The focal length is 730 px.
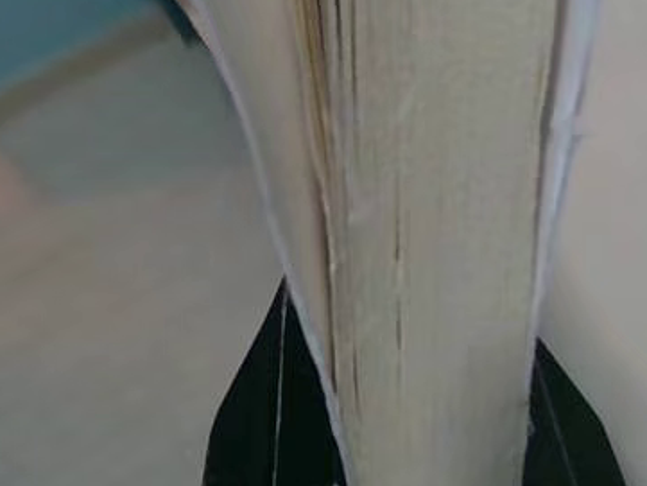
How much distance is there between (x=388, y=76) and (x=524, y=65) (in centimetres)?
1.2

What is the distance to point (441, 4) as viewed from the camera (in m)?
0.061

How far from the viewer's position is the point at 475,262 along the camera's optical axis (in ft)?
0.215

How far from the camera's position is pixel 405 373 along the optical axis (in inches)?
2.67

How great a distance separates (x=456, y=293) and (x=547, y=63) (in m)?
0.022

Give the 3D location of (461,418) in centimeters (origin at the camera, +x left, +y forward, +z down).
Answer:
(-1.3, 6.9, 1.6)

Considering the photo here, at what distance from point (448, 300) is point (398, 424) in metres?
0.013

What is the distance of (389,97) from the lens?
0.207 feet

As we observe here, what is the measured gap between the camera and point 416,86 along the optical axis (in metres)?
0.063

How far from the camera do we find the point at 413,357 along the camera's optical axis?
0.221 feet

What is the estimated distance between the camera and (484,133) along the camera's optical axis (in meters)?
0.063

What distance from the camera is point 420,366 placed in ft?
0.221

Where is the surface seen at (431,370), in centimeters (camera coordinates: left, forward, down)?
(-1.0, 6.8, 1.1)

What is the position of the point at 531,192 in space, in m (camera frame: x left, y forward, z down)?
(-0.019, 0.065, -0.005)

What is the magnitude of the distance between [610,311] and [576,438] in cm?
28.4

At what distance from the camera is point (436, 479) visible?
7.0cm
